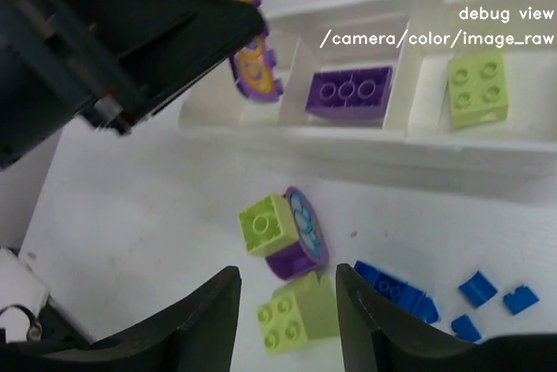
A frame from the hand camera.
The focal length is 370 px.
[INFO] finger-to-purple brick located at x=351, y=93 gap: 166 millimeters
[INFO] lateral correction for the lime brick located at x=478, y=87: right
